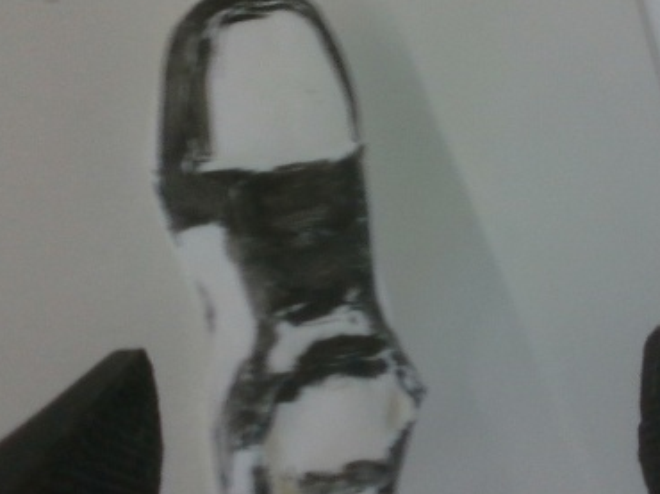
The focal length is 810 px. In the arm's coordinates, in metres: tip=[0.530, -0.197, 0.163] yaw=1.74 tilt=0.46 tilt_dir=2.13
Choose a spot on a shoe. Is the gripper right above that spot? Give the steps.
Shoe: pixel (284, 264)
Where the gripper would land: (268, 260)
Gap right in the image ≈ 0.004 m
Gap up in the image ≈ -0.002 m
Image right, in the arm's axes = (cos(yaw), sin(yaw)) = (cos(1.74), sin(1.74)) = (-0.168, 0.986)
Image up, in the arm's axes = (-sin(yaw), cos(yaw)) = (-0.986, -0.168)
Move = gap right × image right + gap up × image up = 0.004 × (-0.168, 0.986) + (-0.002) × (-0.986, -0.168) = (0.001, 0.004) m
New position = tip + move = (0.530, -0.197) + (0.001, 0.004) = (0.531, -0.193) m
Distance to move = √(0.001² + 0.004²) = 0.004 m
Lined up (within 0.02 m)? 0.004 < 0.02, so yes
